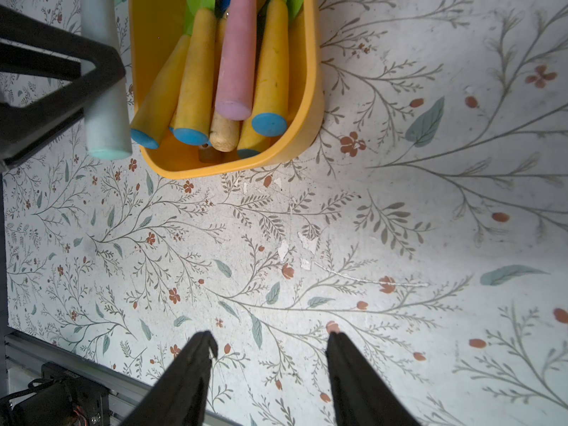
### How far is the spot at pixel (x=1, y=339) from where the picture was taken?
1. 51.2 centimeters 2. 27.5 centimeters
1. 51.2 centimeters

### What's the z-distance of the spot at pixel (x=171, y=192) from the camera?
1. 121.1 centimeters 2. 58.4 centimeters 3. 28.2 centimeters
3. 28.2 centimeters

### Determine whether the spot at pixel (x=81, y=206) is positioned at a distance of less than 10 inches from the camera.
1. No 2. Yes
1. No

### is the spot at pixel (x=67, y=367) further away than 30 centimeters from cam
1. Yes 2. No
1. Yes

